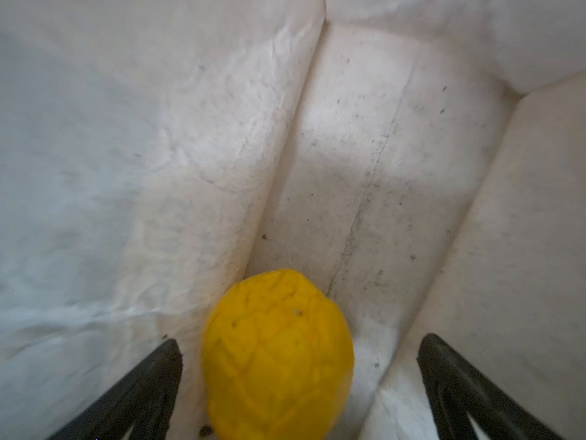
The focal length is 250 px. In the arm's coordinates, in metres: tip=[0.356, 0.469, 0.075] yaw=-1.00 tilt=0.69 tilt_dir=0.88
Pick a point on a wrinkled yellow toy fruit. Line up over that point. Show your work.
Wrinkled yellow toy fruit: pixel (277, 338)
Spot straight below the gripper: (297, 350)
Offset right in the image ≈ -0.006 m
Offset up in the image ≈ 0.005 m
Image right, in the arm's axes = (cos(yaw), sin(yaw)) = (cos(-1.00), sin(-1.00)) = (0.540, -0.841)
Image up, in the arm's axes = (-sin(yaw), cos(yaw)) = (0.841, 0.540)
Move = offset right × image right + offset up × image up = -0.006 × (0.540, -0.841) + 0.005 × (0.841, 0.540) = (0.001, 0.008) m
New position = tip + move = (0.356, 0.469) + (0.001, 0.008) = (0.357, 0.477) m
Length of the move = √(0.001² + 0.008²) = 0.008 m
Lined up to begin with (within 0.02 m)? 0.008 < 0.02, so yes
